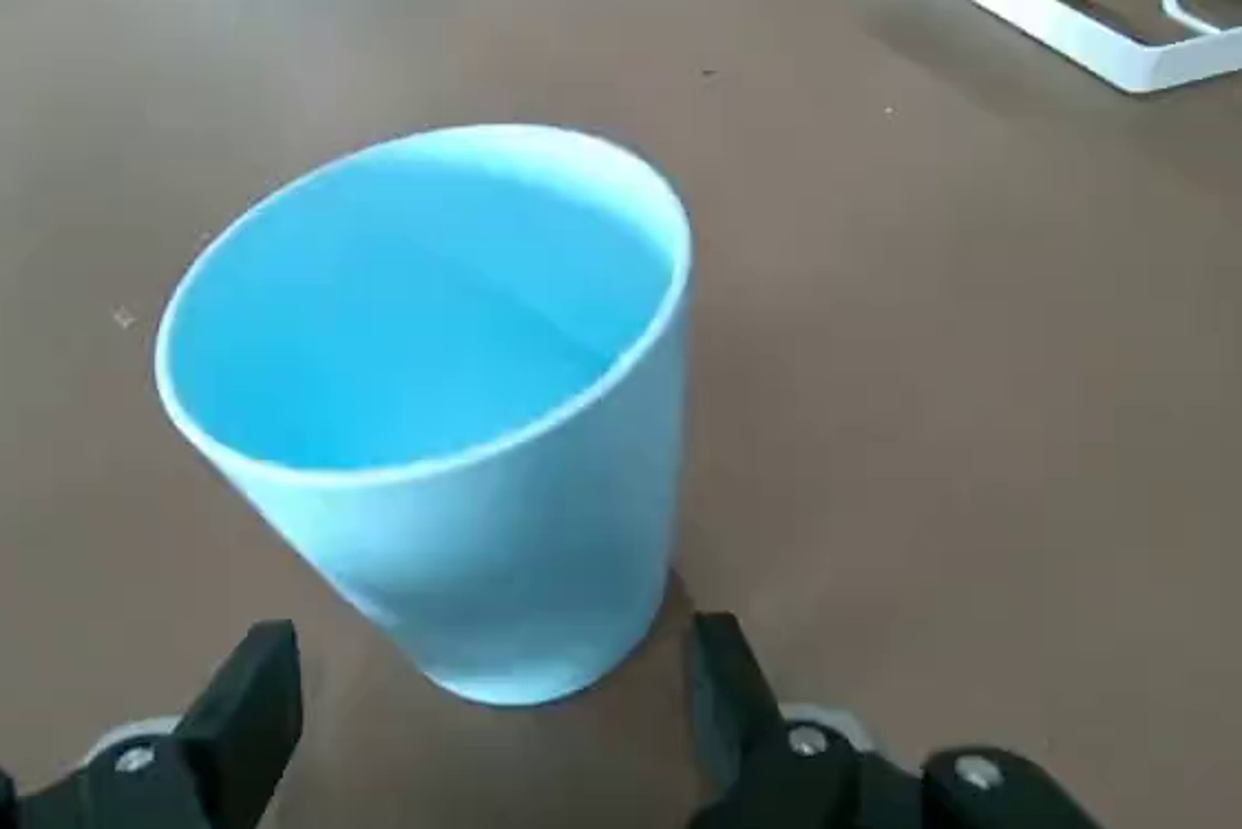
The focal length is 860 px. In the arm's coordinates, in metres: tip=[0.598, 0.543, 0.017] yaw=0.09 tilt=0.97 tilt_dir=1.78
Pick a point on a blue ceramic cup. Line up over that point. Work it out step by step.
Blue ceramic cup: at (551, 538)
Going straight down, the gripper lands at: (516, 669)
Offset right in the picture ≈ 0.017 m
Offset up in the picture ≈ -0.012 m, ignoring height (the point only appears above the landing spot because of the viewpoint)
Picture right, in the arm's axes = (cos(yaw), sin(yaw)) = (cos(0.09), sin(0.09)) = (0.996, 0.090)
Picture up, in the arm's axes = (-sin(yaw), cos(yaw)) = (-0.090, 0.996)
Move = offset right × picture right + offset up × picture up = 0.017 × (0.996, 0.090) + (-0.012) × (-0.090, 0.996) = (0.018, -0.010) m
Goal = tip + move = (0.598, 0.543) + (0.018, -0.010) = (0.616, 0.533) m
Distance to move = √(0.018² + (-0.010)²) = 0.021 m
Lined up before the move (within 0.02 m)? 0.021 ≥ 0.02, so no
